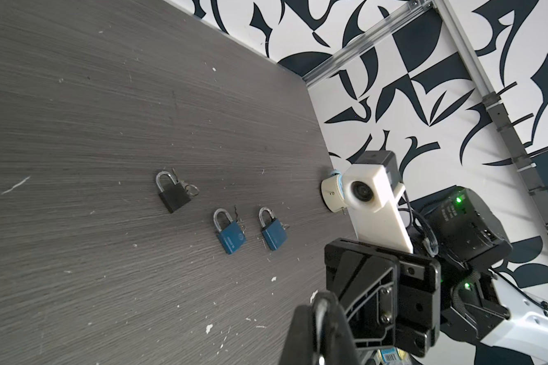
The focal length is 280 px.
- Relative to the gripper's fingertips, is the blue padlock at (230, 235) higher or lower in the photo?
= higher
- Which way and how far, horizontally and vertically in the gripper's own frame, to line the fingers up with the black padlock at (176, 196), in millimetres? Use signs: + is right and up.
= [-182, -110]
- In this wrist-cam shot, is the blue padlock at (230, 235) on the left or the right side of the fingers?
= left
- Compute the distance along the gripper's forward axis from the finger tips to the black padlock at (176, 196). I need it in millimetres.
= 252
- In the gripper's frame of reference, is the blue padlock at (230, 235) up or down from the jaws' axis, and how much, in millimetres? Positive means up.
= -184
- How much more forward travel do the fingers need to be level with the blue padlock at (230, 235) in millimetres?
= 264
